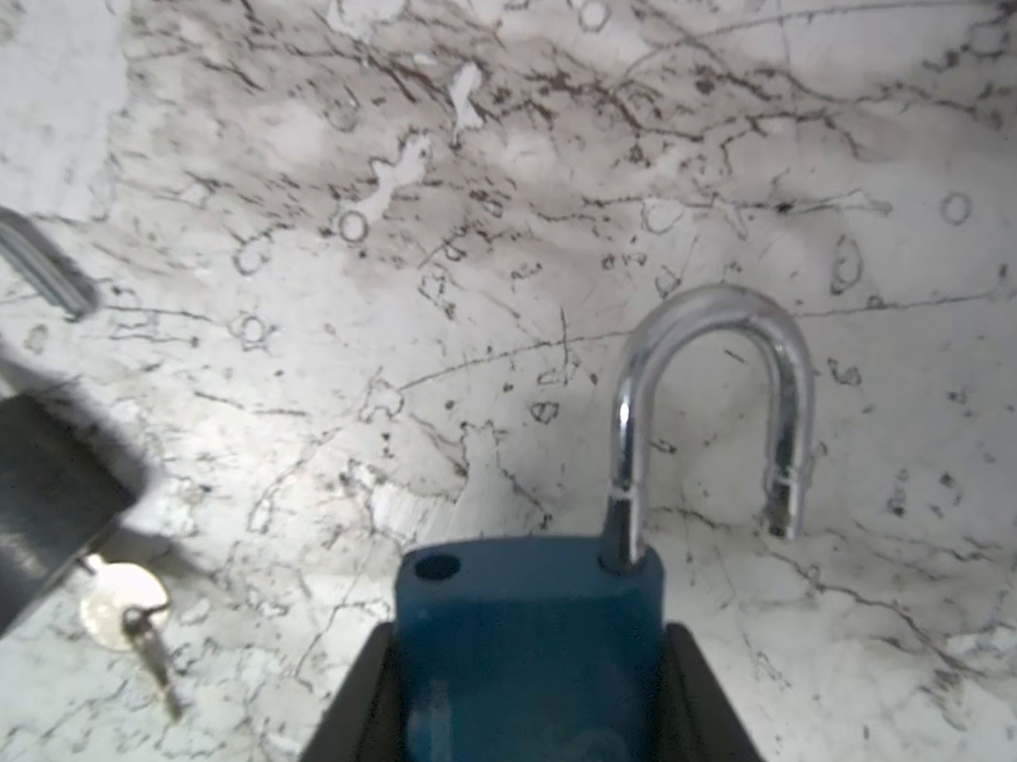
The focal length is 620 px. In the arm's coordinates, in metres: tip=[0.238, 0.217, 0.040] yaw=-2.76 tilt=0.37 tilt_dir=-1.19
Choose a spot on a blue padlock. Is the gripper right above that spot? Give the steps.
Blue padlock: pixel (526, 620)
Spot straight below the gripper: (533, 661)
Gap right in the image ≈ -0.001 m
Gap up in the image ≈ 0.014 m
Image right, in the arm's axes = (cos(yaw), sin(yaw)) = (cos(-2.76), sin(-2.76)) = (-0.928, -0.372)
Image up, in the arm's axes = (-sin(yaw), cos(yaw)) = (0.372, -0.928)
Move = gap right * image right + gap up * image up = -0.001 * (-0.928, -0.372) + 0.014 * (0.372, -0.928) = (0.006, -0.013) m
Goal = tip + move = (0.238, 0.217) + (0.006, -0.013) = (0.244, 0.204) m
Distance to move = sqrt(0.006^2 + (-0.013)^2) = 0.014 m
Lined up (within 0.02 m)? 0.014 < 0.02, so yes
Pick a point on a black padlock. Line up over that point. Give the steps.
Black padlock: pixel (14, 505)
Spot straight below the gripper: (533, 661)
Gap right in the image ≈ -0.091 m
Gap up in the image ≈ 0.016 m
Image right, in the arm's axes = (cos(yaw), sin(yaw)) = (cos(-2.76), sin(-2.76)) = (-0.928, -0.372)
Image up, in the arm's axes = (-sin(yaw), cos(yaw)) = (0.372, -0.928)
Move = gap right * image right + gap up * image up = -0.091 * (-0.928, -0.372) + 0.016 * (0.372, -0.928) = (0.090, 0.019) m
Goal = tip + move = (0.238, 0.217) + (0.090, 0.019) = (0.328, 0.236) m
Distance to move = sqrt(0.090^2 + 0.019^2) = 0.092 m
Lined up before the move (within 0.02 m)? 0.092 >= 0.02, so no
